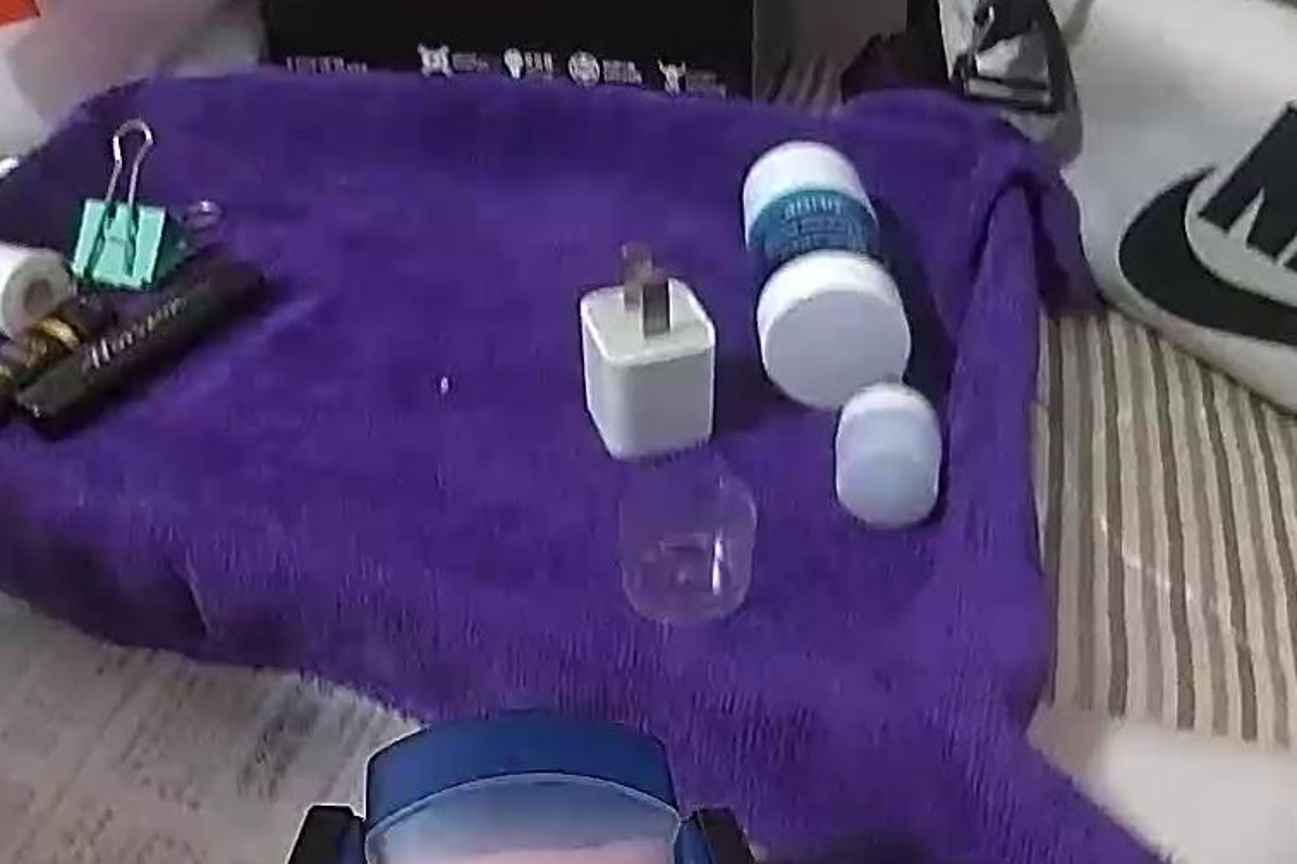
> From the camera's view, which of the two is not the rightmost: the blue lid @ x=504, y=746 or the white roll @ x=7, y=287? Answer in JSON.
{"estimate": "the white roll"}
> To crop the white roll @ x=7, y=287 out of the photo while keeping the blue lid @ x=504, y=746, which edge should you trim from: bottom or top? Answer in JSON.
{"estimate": "top"}
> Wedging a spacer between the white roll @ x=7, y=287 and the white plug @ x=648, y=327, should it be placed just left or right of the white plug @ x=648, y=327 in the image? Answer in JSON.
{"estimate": "left"}
